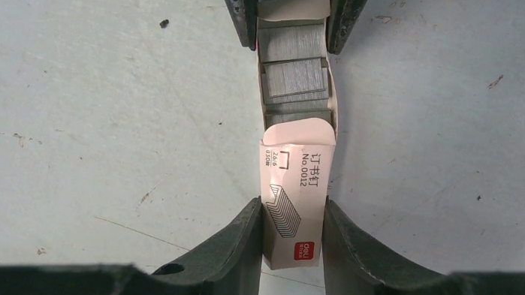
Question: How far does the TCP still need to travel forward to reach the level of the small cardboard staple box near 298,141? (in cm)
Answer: Close to 0.5 cm.

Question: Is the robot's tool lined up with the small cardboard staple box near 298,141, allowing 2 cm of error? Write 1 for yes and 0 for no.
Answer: 0

